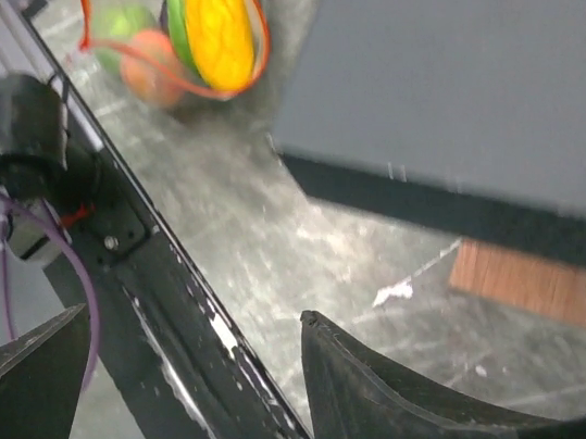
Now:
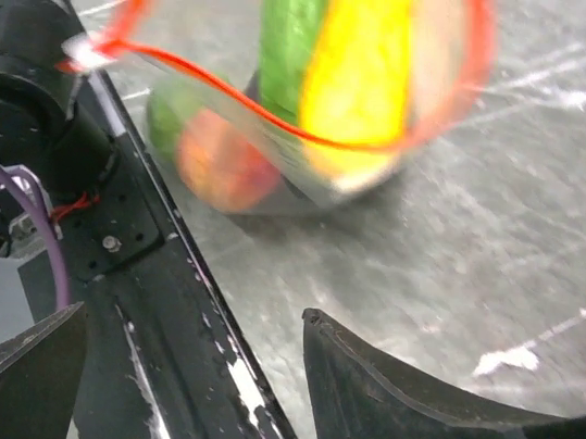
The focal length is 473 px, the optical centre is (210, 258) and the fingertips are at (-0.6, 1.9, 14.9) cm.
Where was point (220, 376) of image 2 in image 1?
[205, 329]
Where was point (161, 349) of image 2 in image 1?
[160, 315]
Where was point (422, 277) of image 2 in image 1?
[335, 241]
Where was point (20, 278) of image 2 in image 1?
[46, 276]
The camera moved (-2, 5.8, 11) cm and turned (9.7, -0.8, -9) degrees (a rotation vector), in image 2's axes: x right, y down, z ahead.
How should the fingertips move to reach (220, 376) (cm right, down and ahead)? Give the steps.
Same point in image 1: (205, 329)
Lens distortion: small
Corrected for the turn = (205, 329) rotated by (-9.7, 0.8, 9) degrees = (194, 412)
Disparity in y = 412 - 376 = 36 px
Pixels from centre = 412 - 258 = 154 px
Depth = (focal length · move down - pixels from centre · move ahead) / disparity = (473 · 5.8 - 154 · 11) / 36 = (2743.4 - 1694) / 36 = 1049.4 / 36 = 29.2 cm
Right of the camera = (x - centre x) · depth / focal length = (220 - 210) · 29.2 / 473 = 0.6 cm
Down from the camera = (y - centre y) · depth / focal length = (376 - 258) · 29.2 / 473 = 7.3 cm
Offset = (right, down, depth) - fingertips = (0.6, 7.3, 29.2) - (-0.6, 1.9, 14.9) = (1.2, 5.4, 14.3) cm
Would closing now pinch that exact spot? no
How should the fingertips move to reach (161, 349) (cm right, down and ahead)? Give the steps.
Same point in image 1: (160, 315)
Lens distortion: small
Corrected for the turn = (160, 315) rotated by (-9.7, 0.8, 9) degrees = (150, 390)
Disparity in y = 390 - 349 = 41 px
Pixels from centre = 390 - 258 = 132 px
Depth = (focal length · move down - pixels from centre · move ahead) / disparity = (473 · 5.8 - 132 · 11) / 41 = (2743.4 - 1452) / 41 = 1291.4 / 41 = 31.5 cm
Right of the camera = (x - centre x) · depth / focal length = (161 - 210) · 31.5 / 473 = -3.3 cm
Down from the camera = (y - centre y) · depth / focal length = (349 - 258) · 31.5 / 473 = 6.1 cm
Offset = (right, down, depth) - fingertips = (-3.3, 6.1, 31.5) - (-0.6, 1.9, 14.9) = (-2.7, 4.2, 16.6) cm
Would closing now pinch that exact spot? no
